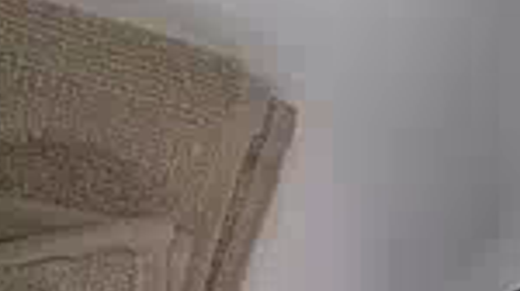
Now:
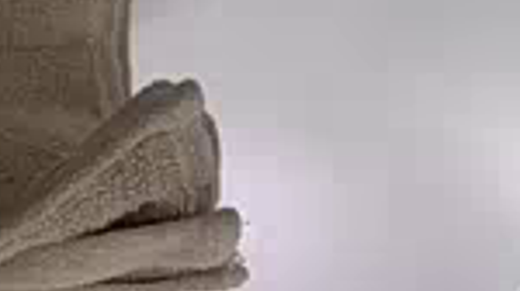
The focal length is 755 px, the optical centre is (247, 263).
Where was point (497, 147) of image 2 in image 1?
out of view
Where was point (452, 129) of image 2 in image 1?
out of view
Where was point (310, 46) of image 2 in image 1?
out of view
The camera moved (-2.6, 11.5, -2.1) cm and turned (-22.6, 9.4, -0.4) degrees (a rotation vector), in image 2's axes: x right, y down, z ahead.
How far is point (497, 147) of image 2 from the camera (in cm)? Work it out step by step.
Same point in image 1: out of view, so can't triangulate
Estimated depth ≈ 55.4 cm
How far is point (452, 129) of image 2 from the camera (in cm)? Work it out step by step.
Same point in image 1: out of view, so can't triangulate
Estimated depth ≈ 51.5 cm
